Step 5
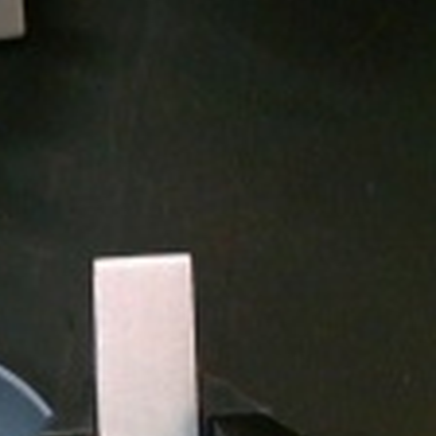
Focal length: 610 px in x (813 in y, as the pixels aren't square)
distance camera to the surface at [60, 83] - 32 cm
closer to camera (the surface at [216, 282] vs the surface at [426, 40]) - The surface at [216, 282]
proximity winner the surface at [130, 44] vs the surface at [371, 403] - The surface at [371, 403]
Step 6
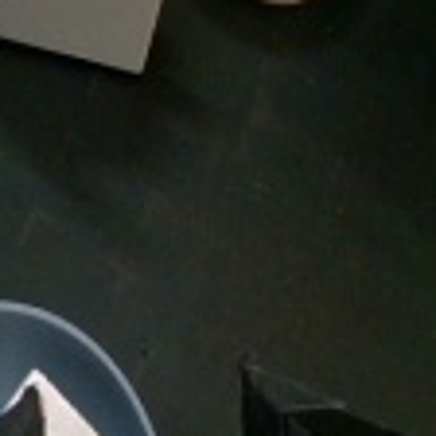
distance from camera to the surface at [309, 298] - 33 cm
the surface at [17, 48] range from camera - 33 cm
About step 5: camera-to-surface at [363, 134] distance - 34 cm
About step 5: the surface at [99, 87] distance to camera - 32 cm
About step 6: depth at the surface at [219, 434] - 28 cm
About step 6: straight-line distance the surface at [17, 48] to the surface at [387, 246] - 22 cm
